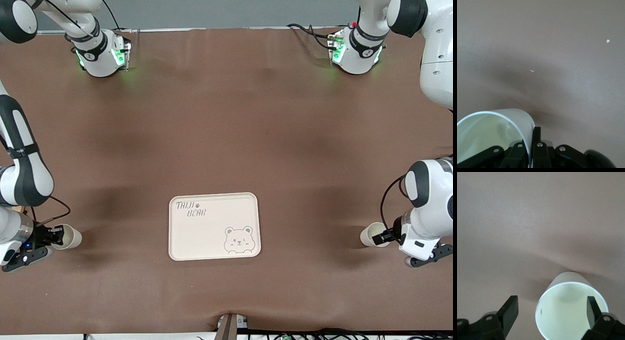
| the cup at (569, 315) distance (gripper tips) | 0.057 m |
